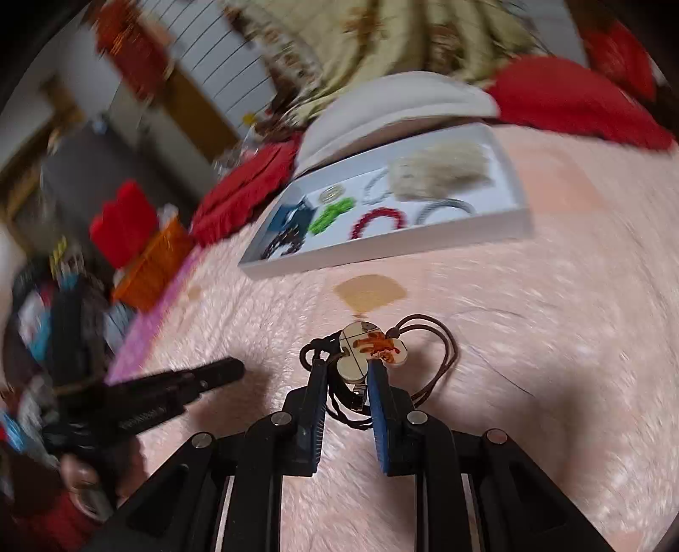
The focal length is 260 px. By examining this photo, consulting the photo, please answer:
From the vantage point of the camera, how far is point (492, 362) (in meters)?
0.138

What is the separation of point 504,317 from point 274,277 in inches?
10.19

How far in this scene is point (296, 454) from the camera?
6.7cm

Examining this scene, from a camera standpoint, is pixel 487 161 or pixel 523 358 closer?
pixel 523 358

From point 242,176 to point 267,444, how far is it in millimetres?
578

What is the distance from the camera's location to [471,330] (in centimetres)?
15.8

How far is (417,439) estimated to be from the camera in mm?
70

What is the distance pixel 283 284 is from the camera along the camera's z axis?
0.303 metres

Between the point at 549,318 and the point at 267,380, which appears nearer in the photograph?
the point at 549,318

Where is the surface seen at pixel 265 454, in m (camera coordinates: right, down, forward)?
(-0.021, 0.042, 0.061)

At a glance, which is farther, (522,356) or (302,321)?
(302,321)

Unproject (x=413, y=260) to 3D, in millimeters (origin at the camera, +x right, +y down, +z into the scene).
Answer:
(63, -36, 222)

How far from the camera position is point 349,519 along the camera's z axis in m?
0.119

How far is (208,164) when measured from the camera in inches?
53.27

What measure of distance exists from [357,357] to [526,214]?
16.3 cm

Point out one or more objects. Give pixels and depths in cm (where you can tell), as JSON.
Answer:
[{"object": "white tray", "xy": [382, 251], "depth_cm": 23.2}, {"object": "pendant necklace", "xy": [374, 346]}]

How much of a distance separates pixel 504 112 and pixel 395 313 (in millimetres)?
385

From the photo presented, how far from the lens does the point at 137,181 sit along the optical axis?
106.3 centimetres
